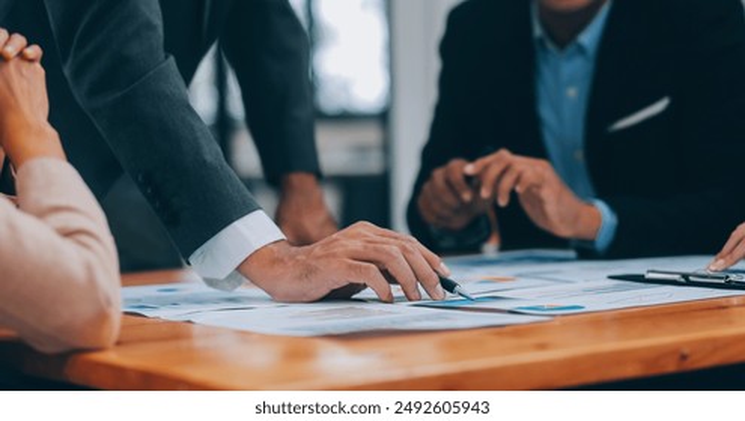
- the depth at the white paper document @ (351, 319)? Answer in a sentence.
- I'd say 1.32 m.
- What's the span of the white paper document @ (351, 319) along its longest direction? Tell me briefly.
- Probably 0.29 m.
